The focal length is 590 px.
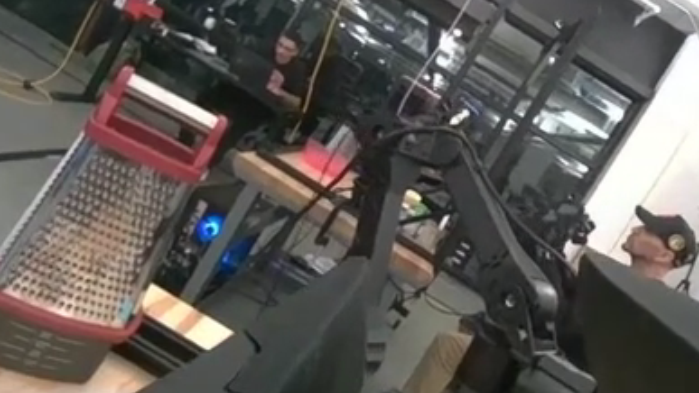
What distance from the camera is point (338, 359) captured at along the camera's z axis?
0.082 meters

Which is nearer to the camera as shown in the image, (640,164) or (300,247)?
(300,247)

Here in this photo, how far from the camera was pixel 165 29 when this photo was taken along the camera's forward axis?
14.889ft

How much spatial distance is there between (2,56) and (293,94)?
226.4 centimetres

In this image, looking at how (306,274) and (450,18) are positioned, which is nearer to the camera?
(306,274)

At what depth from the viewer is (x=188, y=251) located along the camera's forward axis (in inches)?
105.27

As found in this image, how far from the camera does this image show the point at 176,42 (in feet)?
14.829

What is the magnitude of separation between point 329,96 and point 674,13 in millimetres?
2709

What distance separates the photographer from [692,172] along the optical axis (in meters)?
4.061

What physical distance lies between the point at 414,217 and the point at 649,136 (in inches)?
114.07

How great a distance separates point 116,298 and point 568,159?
14.376 ft

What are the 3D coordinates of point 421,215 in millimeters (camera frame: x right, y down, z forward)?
(279, 71, 2206)

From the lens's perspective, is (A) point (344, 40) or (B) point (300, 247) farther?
(A) point (344, 40)

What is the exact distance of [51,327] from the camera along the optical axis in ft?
1.981

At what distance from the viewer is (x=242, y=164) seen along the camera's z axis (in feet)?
6.747

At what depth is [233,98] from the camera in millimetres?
4507

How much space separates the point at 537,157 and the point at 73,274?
14.330 ft

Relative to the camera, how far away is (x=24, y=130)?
365.7 cm

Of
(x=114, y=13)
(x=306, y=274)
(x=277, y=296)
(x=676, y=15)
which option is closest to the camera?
(x=277, y=296)

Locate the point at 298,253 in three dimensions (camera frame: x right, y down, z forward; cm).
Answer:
(-26.3, 31.0, 329.4)

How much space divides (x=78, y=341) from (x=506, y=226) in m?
0.449

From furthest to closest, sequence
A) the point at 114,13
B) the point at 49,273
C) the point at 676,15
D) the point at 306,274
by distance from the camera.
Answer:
1. the point at 114,13
2. the point at 676,15
3. the point at 306,274
4. the point at 49,273

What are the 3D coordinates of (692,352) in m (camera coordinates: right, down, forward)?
(0.041, 0.019, 0.065)
